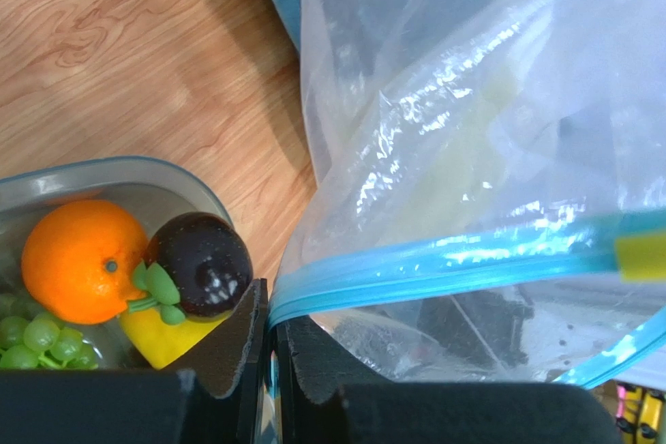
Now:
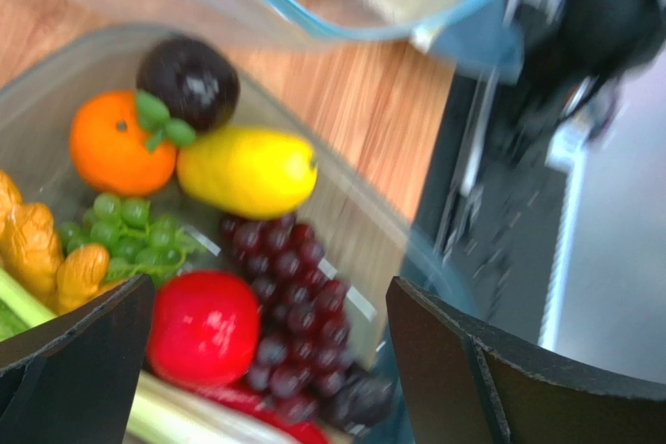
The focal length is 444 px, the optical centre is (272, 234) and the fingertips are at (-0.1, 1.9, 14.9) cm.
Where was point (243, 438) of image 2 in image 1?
out of view
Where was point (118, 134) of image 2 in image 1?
[103, 273]
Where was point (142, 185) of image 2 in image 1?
[90, 321]
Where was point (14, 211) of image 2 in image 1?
out of view
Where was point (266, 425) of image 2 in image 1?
out of view
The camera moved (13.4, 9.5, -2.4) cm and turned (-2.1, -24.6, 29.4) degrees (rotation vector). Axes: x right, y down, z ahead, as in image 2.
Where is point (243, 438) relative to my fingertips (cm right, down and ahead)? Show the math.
In image 1: out of view, so can't triangulate
Depth by eye ≈ 28.8 cm
Right of the camera = (x - centre x) * depth / focal length = (243 - 272) * 28.8 / 444 = -1.9 cm
Down from the camera = (y - centre y) * depth / focal length = (438 - 234) * 28.8 / 444 = 13.2 cm
From the fingertips = (right, down, depth) - fingertips = (-1.9, 13.2, 28.8) - (-0.1, 1.9, 14.9) = (-1.8, 11.3, 13.9) cm
Would closing now pinch that exact spot? no
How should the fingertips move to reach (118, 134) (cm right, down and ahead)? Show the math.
In image 1: (103, 273)
Lens distortion: small
Corrected for the turn = (103, 273) rotated by (2.1, 24.6, -29.4) degrees = (328, 282)
Parallax in x = 328 - 118 = 210 px
Pixels from centre = 328 - 272 = 56 px
Depth = (focal length * move right - pixels from centre * move ahead) / parallax = (444 * 13.4 - 56 * (-2.4)) / 210 = (5949.6 - (-134.4)) / 210 = 6084 / 210 = 29.0 cm
Right of the camera = (x - centre x) * depth / focal length = (118 - 272) * 29.0 / 444 = -10.1 cm
Down from the camera = (y - centre y) * depth / focal length = (134 - 234) * 29.0 / 444 = -6.5 cm
From the fingertips = (right, down, depth) - fingertips = (-10.1, -6.5, 29.0) - (-0.1, 1.9, 14.9) = (-10.0, -8.4, 14.1) cm
Would closing now pinch that exact spot? no
